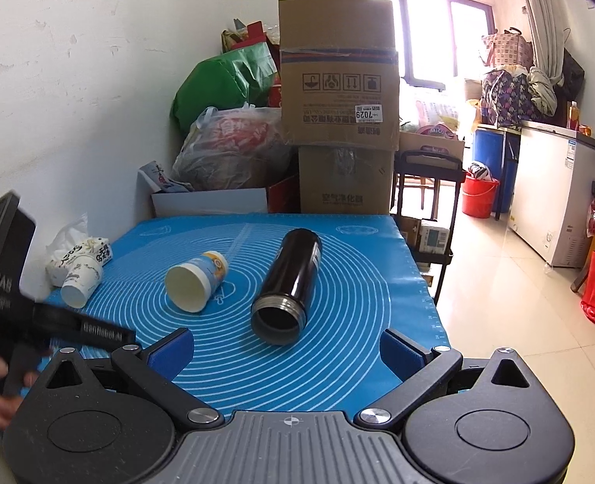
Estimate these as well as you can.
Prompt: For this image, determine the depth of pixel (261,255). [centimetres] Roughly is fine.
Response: about 53 cm

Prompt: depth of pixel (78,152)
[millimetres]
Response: about 500 mm

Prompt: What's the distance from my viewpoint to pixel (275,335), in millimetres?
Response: about 310 mm

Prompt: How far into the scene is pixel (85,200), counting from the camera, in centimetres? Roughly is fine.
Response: about 54 cm

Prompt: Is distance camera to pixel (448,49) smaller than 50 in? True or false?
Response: false

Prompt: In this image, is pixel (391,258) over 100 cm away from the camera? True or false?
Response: false

